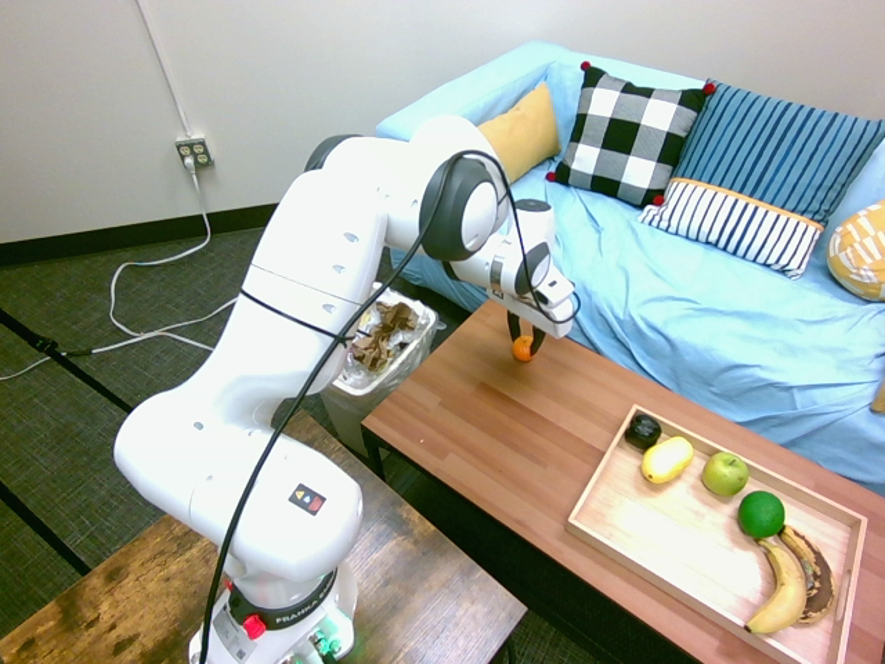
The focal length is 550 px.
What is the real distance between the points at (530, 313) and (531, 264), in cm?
20.0
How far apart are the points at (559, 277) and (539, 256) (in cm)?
13.6
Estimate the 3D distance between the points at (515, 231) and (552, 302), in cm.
15.7
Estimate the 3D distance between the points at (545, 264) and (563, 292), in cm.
9.6
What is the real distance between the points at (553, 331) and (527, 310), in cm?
7.0
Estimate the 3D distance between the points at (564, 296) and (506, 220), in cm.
33.1
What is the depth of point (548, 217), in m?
0.949
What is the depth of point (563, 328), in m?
1.045
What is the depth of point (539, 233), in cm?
94.0
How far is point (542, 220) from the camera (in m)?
0.941
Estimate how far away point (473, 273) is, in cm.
94.5
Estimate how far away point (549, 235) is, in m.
0.971
